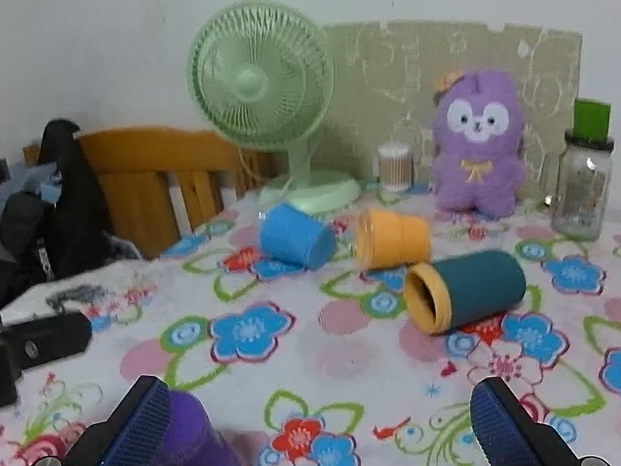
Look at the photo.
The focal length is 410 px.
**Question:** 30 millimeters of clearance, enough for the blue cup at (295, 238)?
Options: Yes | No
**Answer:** No

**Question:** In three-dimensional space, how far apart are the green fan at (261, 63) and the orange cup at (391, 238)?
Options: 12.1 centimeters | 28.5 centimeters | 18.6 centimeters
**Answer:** 28.5 centimeters

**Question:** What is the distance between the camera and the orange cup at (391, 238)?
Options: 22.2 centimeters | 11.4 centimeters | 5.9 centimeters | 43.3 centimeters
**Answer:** 43.3 centimeters

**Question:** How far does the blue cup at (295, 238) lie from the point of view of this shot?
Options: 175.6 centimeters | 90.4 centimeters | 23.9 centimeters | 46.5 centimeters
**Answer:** 46.5 centimeters

